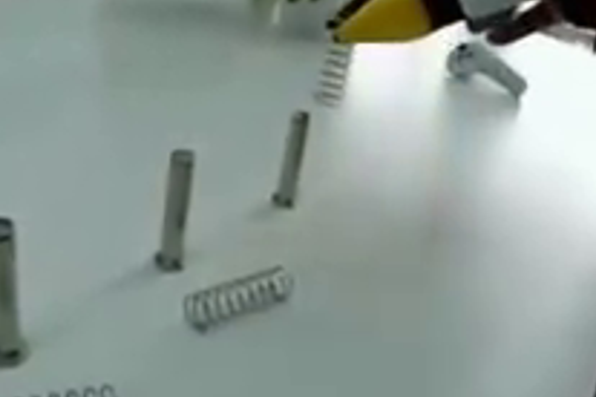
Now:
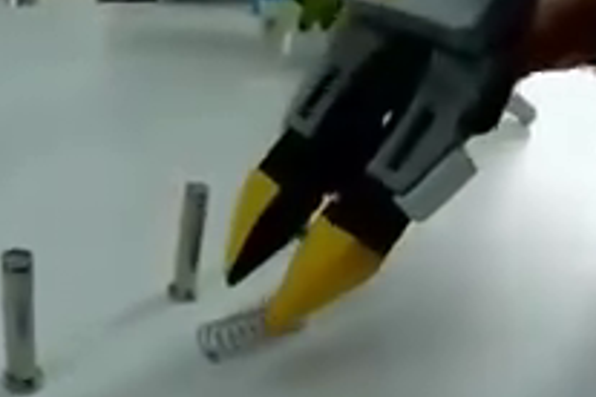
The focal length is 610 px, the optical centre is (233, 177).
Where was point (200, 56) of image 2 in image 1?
[188, 26]
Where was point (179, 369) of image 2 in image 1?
[167, 340]
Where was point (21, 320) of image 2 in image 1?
[4, 291]
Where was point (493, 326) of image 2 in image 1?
[484, 297]
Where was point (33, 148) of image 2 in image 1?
[18, 118]
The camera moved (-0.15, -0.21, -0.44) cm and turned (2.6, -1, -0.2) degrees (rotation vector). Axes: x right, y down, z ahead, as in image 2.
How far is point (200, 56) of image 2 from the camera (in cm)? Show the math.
Same point in image 1: (188, 26)
Lens distortion: small
Corrected for the turn = (188, 26) rotated by (-2.6, 1, 0.2) degrees = (200, 55)
Parallax in y = 55 - 56 = -1 px, too small to triangulate
Estimated depth ≈ 90.5 cm
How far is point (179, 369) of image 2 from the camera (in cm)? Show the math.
Same point in image 1: (167, 340)
Lens distortion: too large to triangulate
Estimated depth ≈ 24.5 cm
